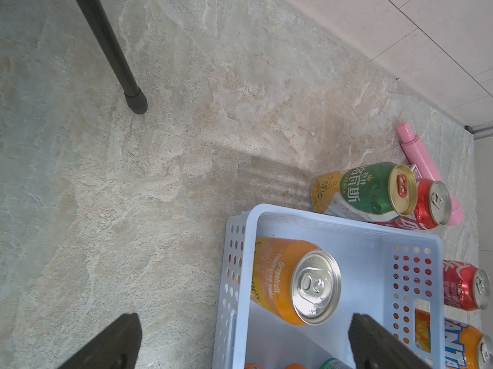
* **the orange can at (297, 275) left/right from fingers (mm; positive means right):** 39
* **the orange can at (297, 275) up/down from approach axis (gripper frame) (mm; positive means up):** -42
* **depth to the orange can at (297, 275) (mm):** 172
